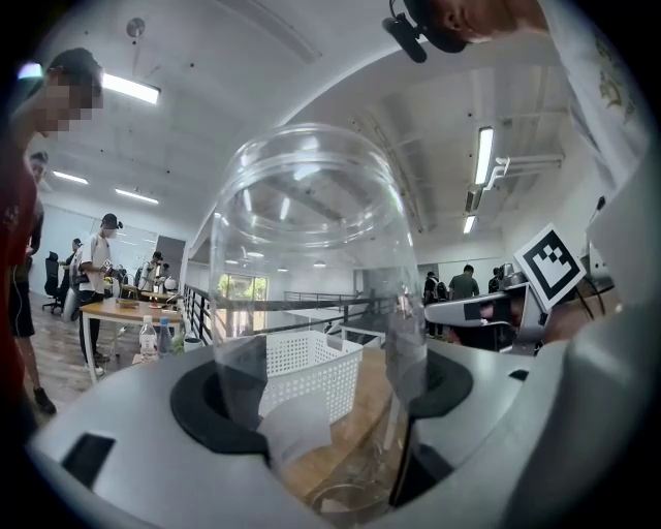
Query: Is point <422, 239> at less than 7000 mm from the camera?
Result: Yes
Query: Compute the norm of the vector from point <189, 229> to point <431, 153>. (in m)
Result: 6.44 m
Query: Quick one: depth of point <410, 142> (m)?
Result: 1.99 m
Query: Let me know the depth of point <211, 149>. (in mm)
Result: 2236 mm
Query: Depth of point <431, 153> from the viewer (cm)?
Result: 215 cm
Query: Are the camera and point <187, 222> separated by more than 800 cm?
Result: No
